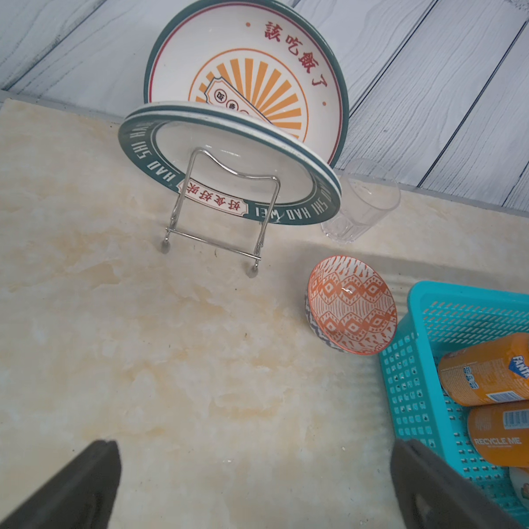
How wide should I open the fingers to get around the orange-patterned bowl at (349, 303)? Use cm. 10.6 centimetres
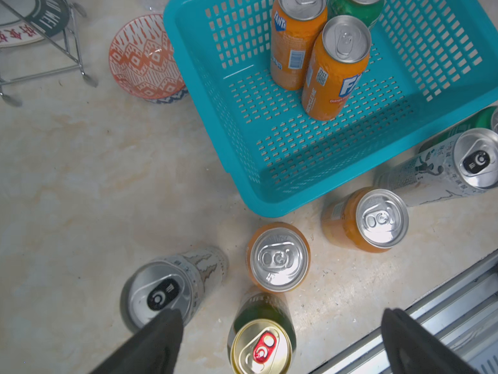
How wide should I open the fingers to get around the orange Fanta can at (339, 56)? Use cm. 6.0 centimetres
